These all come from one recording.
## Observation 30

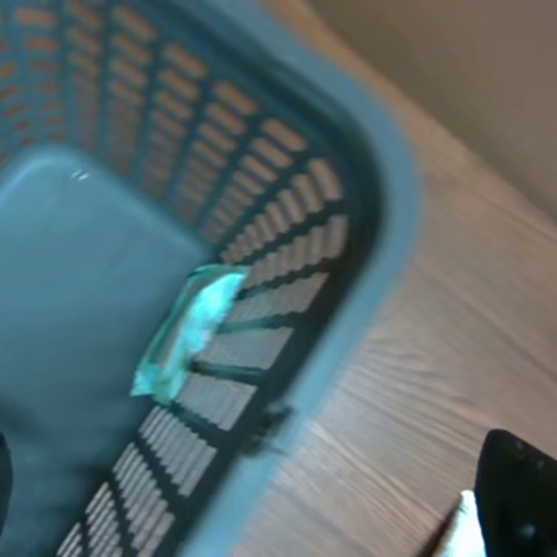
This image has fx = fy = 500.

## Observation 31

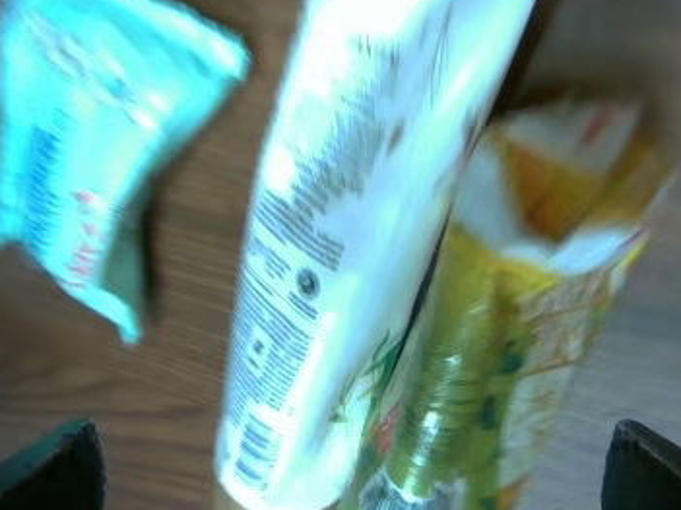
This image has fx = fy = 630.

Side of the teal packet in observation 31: left.
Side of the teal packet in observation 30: left.
